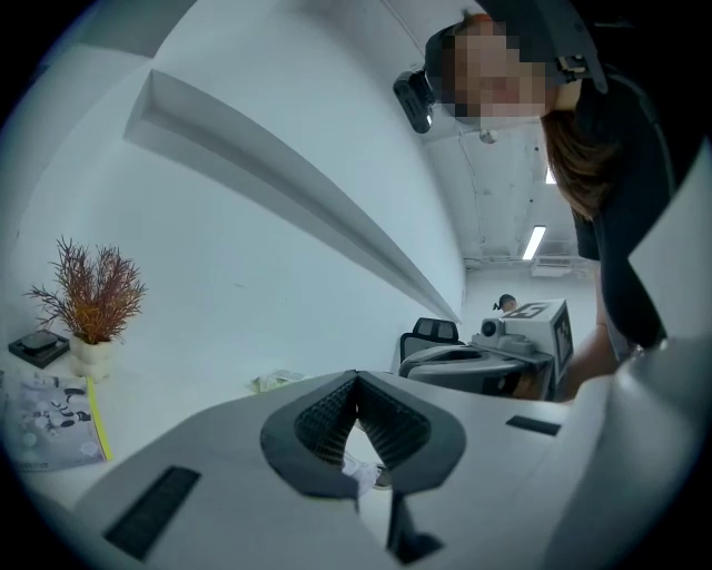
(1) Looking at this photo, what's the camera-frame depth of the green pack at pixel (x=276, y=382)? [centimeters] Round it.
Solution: Around 39 centimeters.
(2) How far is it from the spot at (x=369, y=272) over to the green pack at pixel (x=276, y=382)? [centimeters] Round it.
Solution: It comes to 81 centimeters.
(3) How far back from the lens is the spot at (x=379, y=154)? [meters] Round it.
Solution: 0.86 meters or so.
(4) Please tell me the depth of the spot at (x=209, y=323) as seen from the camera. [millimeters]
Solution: The depth is 410 millimeters.
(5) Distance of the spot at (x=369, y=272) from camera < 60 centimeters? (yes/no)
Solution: no
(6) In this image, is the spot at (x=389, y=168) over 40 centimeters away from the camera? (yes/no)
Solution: yes
